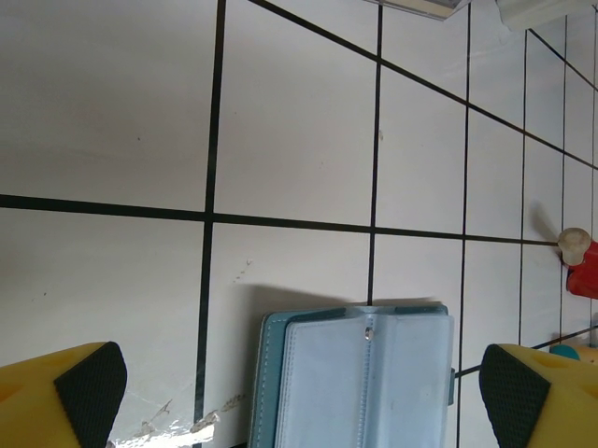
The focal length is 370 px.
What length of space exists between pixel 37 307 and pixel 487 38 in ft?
1.129

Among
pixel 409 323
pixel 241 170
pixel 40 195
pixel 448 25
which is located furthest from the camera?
pixel 448 25

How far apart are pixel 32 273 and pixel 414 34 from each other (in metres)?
0.243

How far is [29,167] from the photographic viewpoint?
0.116 m

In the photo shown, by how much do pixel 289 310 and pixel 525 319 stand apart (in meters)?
0.269

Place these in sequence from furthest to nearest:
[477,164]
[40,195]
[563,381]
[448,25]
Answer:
[477,164]
[448,25]
[40,195]
[563,381]

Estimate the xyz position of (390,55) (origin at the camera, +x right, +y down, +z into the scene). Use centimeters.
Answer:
(5.6, -10.3, 22.2)

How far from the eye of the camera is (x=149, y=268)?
5.43 inches

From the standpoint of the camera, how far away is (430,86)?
24.7 centimetres

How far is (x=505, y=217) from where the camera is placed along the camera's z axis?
1.022 feet

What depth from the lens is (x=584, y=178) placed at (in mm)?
434

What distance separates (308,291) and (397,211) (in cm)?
8.1

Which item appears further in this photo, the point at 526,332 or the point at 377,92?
the point at 526,332

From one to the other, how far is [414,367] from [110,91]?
0.671 feet

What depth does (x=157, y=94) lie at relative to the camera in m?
0.140

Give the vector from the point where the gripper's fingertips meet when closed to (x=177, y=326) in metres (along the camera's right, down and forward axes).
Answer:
(-0.048, 0.005, 0.050)

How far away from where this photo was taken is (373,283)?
0.696 feet

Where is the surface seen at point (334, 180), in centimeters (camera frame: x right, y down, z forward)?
(2.0, -2.4, 19.4)

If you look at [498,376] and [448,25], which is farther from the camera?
[448,25]

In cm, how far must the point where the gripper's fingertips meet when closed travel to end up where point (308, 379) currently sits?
8.0

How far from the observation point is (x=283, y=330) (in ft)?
0.518

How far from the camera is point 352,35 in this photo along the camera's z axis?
7.97 inches

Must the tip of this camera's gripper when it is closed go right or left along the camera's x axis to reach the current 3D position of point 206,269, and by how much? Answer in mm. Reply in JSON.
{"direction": "left", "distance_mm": 39}

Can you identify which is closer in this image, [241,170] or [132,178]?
[132,178]

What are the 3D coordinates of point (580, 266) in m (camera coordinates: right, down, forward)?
(0.306, 0.044, 0.395)

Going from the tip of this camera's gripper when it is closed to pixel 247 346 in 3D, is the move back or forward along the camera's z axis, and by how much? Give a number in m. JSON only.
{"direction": "forward", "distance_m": 0.069}

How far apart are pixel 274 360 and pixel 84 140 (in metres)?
0.110
